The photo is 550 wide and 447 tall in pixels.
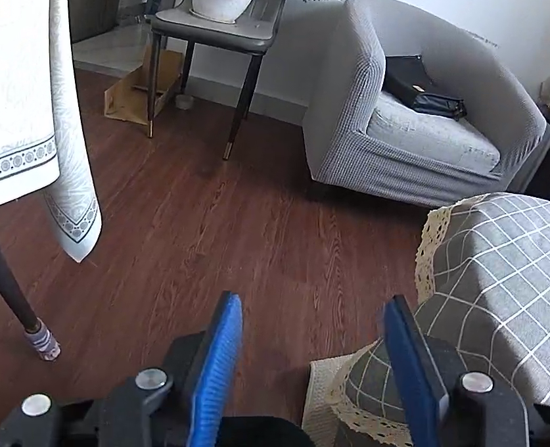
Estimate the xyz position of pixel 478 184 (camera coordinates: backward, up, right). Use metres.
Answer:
(-1.189, 0.122, 0.658)

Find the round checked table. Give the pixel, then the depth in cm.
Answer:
[546,292], 30.7 cm

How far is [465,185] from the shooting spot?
119.0 centimetres

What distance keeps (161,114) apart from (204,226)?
0.687m

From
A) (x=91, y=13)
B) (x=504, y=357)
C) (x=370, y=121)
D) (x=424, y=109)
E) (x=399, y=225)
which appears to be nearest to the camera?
(x=504, y=357)

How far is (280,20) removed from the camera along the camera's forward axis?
4.854 ft

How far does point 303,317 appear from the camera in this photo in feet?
2.993

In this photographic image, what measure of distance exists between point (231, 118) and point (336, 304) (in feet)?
3.277

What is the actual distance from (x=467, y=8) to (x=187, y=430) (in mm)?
1797

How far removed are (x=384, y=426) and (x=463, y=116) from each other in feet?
4.075

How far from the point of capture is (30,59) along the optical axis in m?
0.305

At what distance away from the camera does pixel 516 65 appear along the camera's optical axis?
1.472 meters

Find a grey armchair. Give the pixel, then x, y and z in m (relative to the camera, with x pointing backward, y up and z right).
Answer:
(414, 114), at (-1.154, 0.332, 0.426)

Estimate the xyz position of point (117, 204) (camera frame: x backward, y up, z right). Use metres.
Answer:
(-1.056, 0.047, -0.434)

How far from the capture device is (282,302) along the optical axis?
93.8cm

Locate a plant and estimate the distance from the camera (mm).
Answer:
[230,9], 1226 mm

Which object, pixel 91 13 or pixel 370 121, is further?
pixel 91 13

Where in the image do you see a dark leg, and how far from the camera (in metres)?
(7, 292), 0.514 metres

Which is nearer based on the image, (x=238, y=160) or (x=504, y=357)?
(x=504, y=357)

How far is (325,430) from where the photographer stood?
66.8 cm

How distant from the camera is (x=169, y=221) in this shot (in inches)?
41.72
